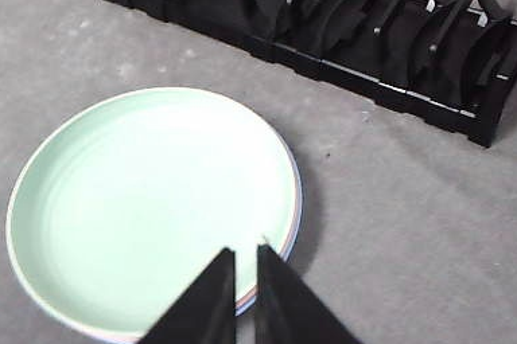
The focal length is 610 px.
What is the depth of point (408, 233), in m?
0.423
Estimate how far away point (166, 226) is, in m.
0.448
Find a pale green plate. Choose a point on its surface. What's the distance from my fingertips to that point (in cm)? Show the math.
Where the fingertips would meet: at (248, 267), depth ≈ 12.3 cm
Pale green plate: at (159, 178), depth ≈ 47.2 cm
Ahead = object depth - fingertip depth = 47.2 - 12.3 = 34.9 cm
Right of the fingertips ≈ -6.7 cm
Down from the fingertips ≈ 1.4 cm
Distance = √(ahead² + right² + down²) = √(34.9² + (-6.7)² + 1.4²) = 35.6 cm
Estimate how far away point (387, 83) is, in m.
0.474
